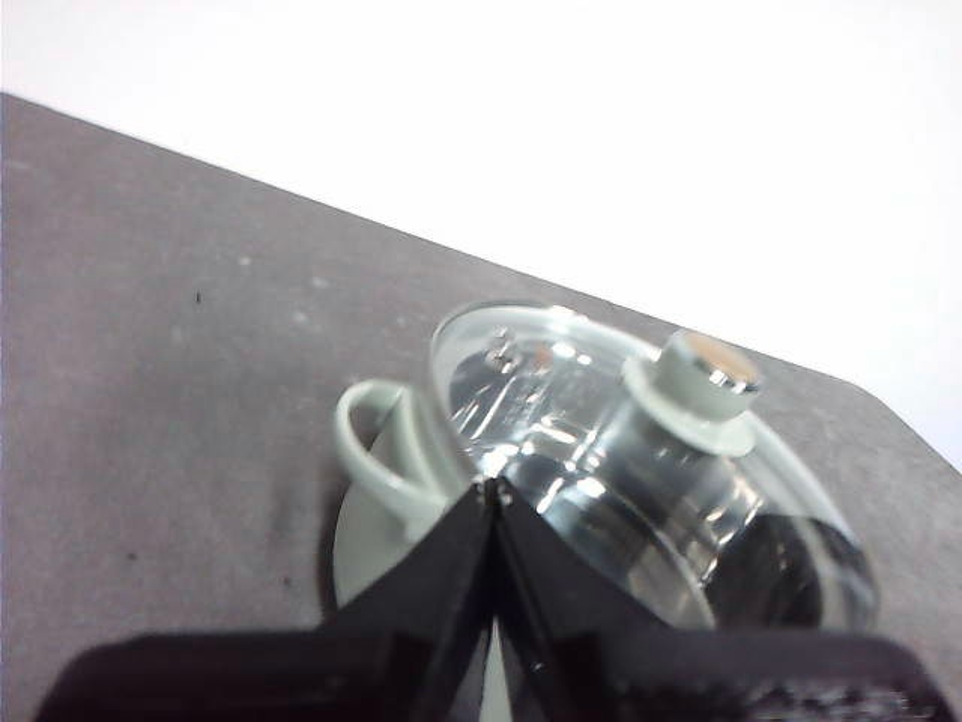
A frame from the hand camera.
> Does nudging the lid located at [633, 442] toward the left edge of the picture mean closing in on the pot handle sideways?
yes
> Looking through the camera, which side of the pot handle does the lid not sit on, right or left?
left
